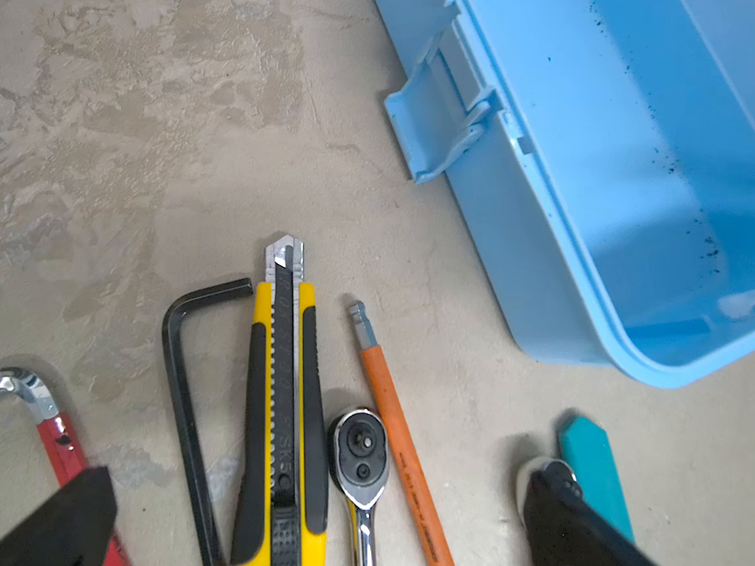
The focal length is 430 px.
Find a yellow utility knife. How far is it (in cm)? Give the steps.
Pixel: (278, 554)
Edges: (246, 440), (325, 444)
Apparent size = √((325 - 246)² + (444 - 440)²) = 79 px
Actual size ≈ 3.4 cm
Distance = focal length · actual size / apparent size = 430 · 3.4 / 79 = 18.5 cm
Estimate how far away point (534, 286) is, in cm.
18.4
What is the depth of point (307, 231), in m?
0.221
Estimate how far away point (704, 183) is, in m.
0.248
